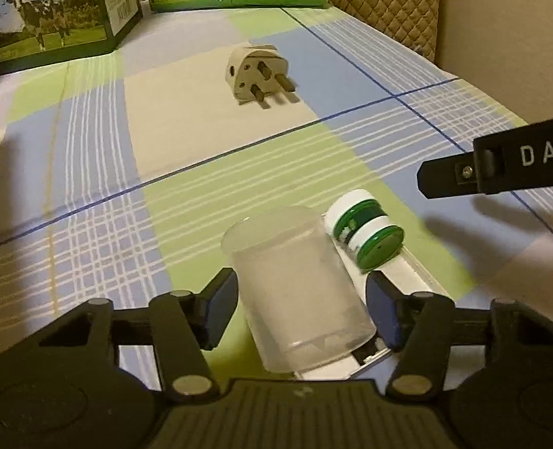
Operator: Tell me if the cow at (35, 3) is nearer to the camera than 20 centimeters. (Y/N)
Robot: N
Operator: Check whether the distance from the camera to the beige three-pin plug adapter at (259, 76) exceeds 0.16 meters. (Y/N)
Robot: Y
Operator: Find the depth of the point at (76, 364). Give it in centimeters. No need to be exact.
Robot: 6 centimeters
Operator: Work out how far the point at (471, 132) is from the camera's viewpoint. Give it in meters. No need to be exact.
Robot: 0.27 meters
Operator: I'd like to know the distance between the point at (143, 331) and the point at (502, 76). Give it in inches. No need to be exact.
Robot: 36 inches
